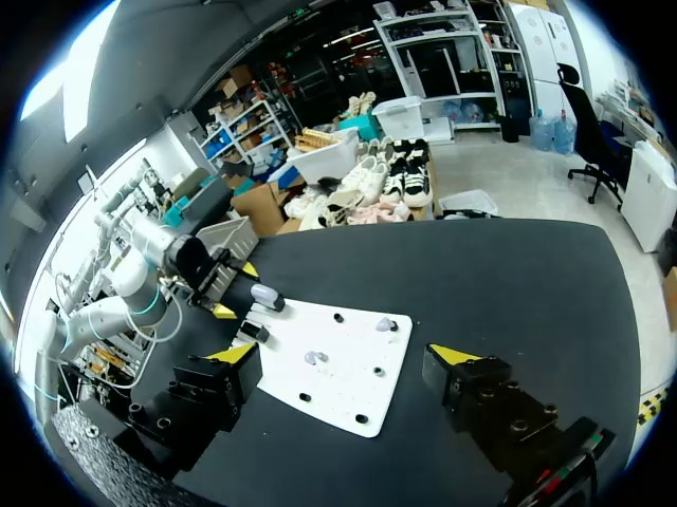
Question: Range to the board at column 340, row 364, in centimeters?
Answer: ~26.3 cm

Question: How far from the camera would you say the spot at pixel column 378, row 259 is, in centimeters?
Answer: ~37.1 cm

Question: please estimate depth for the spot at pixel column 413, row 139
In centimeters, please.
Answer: ~106.1 cm

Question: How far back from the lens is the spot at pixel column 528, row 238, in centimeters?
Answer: ~26.5 cm

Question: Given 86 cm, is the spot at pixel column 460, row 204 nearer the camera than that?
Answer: nope

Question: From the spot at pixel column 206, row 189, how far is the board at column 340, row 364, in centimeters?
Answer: ~149.3 cm

